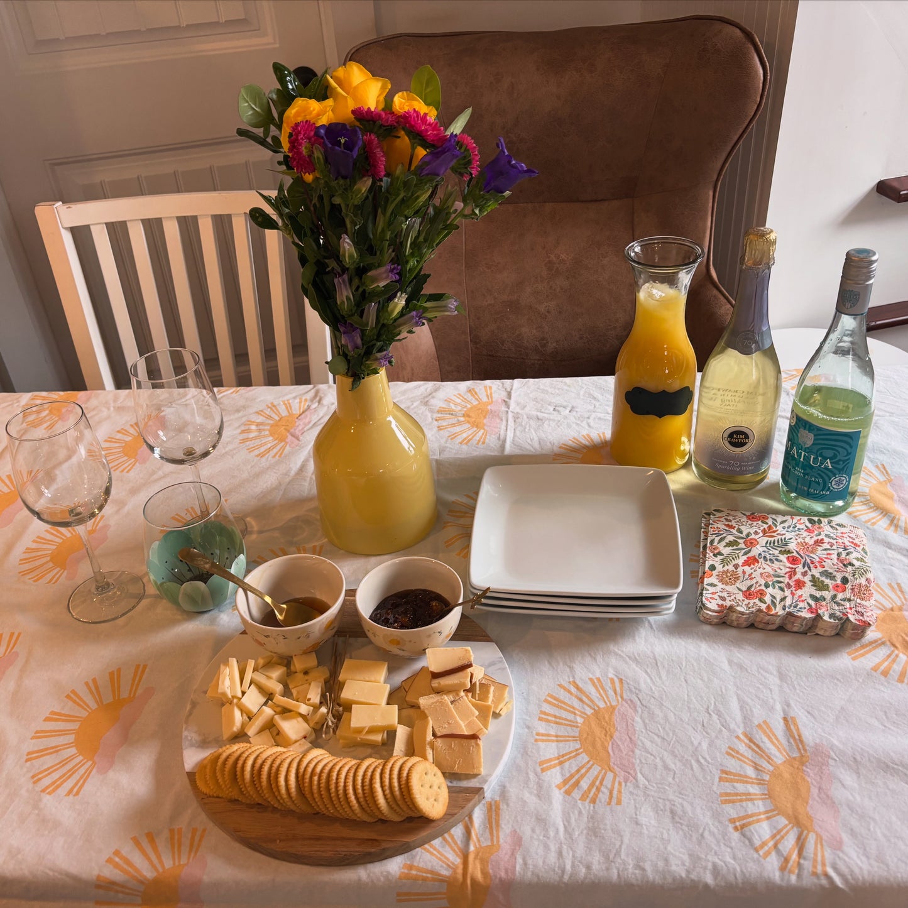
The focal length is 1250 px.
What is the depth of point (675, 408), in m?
1.236
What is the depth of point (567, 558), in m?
1.165
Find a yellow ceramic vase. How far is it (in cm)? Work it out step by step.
Position in the image: (372, 471)
Endpoints: (363, 379), (383, 553)
Apparent span = √((383 - 363)² + (553 - 379)²) = 175 px
True span ≈ 16.5 cm
Depth = focal length × true span / apparent span = 1250 × 16.5 / 175 = 117.9 cm
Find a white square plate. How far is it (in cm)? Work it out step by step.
Position in the image: (577, 531)
Endpoints: (473, 526), (680, 536)
Apparent span = √((680 - 473)² + (536 - 526)²) = 207 px
True span ≈ 19.8 cm
Depth = focal length × true span / apparent span = 1250 × 19.8 / 207 = 119.6 cm
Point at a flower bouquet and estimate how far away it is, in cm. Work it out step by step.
Position in the image: (371, 266)
Endpoints: (361, 66), (379, 553)
Apparent span = √((379 - 361)² + (553 - 66)²) = 487 px
True span ≈ 40.7 cm
Depth = focal length × true span / apparent span = 1250 × 40.7 / 487 = 104.5 cm
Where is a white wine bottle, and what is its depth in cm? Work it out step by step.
Position in the image: (832, 403)
Endpoints: (812, 514), (863, 249)
Apparent span = √((863 - 812)² + (514 - 249)²) = 270 px
True span ≈ 25.5 cm
Depth = focal length × true span / apparent span = 1250 × 25.5 / 270 = 118.1 cm
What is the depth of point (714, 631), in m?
1.104
